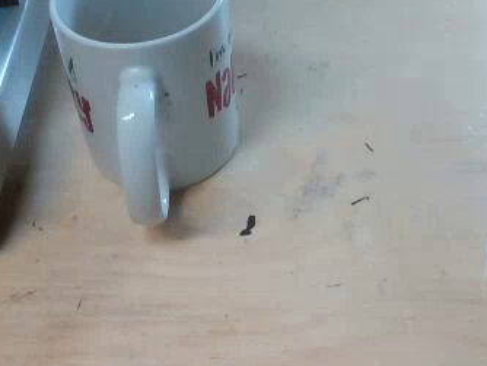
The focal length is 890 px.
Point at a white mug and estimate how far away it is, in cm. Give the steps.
Position in the image: (139, 10)
Endpoints: (75, 101), (230, 60)
Size in the image = √((230 − 75)² + (101 − 60)²) = 160 px
Real size ≈ 7.6 cm
Depth = focal length × real size / size in the image = 890 × 7.6 / 160 = 42.3 cm
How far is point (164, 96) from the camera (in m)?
0.401
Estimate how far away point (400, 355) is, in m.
0.374
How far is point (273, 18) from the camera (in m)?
0.543
